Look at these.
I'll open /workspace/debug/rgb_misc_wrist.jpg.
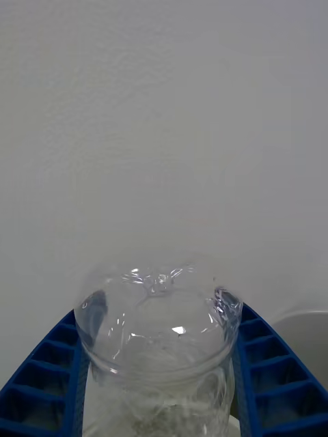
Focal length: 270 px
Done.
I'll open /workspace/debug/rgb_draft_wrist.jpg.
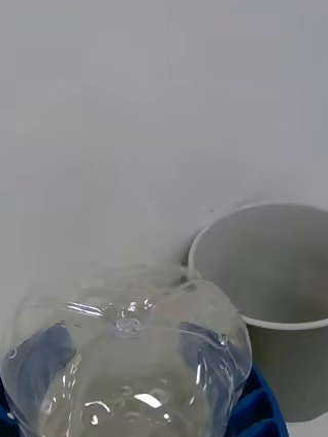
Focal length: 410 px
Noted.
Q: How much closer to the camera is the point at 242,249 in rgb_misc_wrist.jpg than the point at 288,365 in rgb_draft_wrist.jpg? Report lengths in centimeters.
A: 14.1 cm
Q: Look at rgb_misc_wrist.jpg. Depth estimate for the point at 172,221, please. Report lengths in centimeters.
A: 28.9 cm
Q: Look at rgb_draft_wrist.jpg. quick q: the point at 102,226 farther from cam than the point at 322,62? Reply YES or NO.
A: NO
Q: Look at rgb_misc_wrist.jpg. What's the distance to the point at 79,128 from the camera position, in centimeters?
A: 24.9 cm
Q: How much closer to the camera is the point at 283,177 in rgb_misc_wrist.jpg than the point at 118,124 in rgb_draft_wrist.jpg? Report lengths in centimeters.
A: 11.0 cm
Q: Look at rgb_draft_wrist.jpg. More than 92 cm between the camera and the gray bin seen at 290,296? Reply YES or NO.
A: NO
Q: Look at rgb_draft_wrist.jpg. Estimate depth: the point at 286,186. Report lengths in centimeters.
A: 61.1 cm
